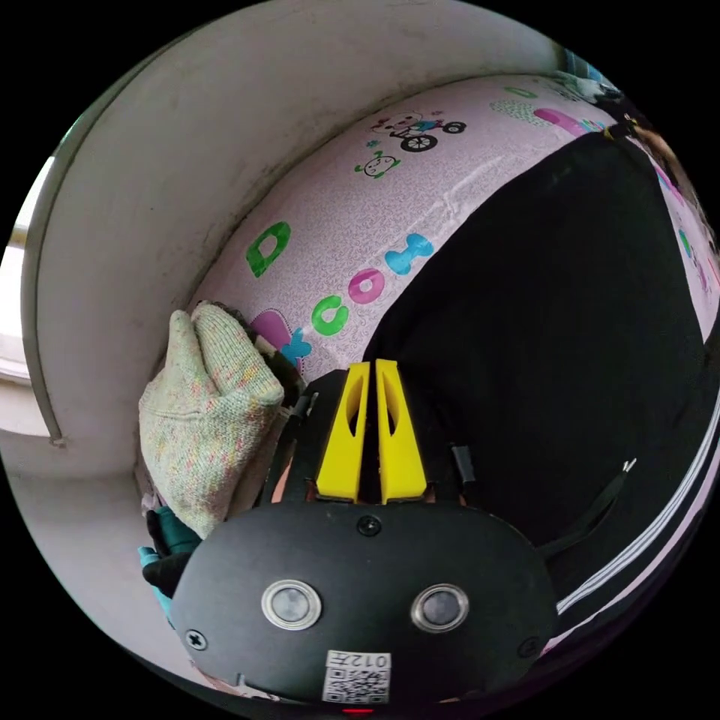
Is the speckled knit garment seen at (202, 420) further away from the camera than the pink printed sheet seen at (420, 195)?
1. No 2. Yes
1

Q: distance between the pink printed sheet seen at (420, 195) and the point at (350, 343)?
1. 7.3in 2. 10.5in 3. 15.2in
1

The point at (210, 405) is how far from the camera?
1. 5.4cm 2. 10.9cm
2

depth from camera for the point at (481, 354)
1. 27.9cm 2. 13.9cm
2

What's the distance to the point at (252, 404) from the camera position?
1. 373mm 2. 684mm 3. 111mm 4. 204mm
3

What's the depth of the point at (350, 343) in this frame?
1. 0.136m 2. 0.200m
2

